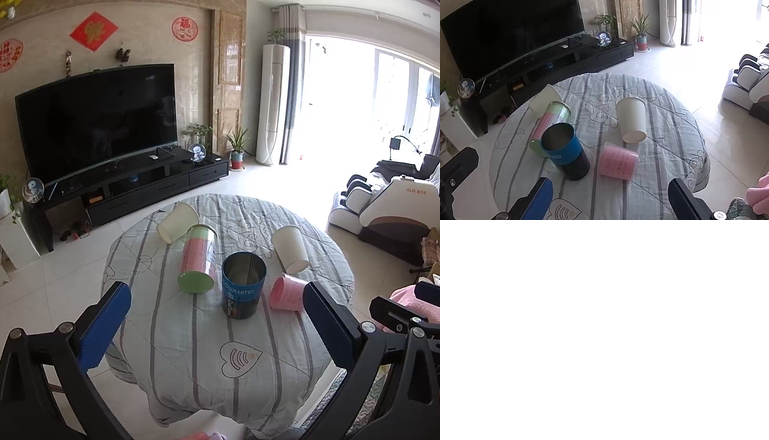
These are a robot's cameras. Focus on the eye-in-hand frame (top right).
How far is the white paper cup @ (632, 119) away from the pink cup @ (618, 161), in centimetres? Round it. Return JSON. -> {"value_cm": 11}
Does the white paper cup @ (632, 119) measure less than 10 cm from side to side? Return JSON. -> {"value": true}
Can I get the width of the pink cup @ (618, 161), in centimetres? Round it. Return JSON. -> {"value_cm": 7}
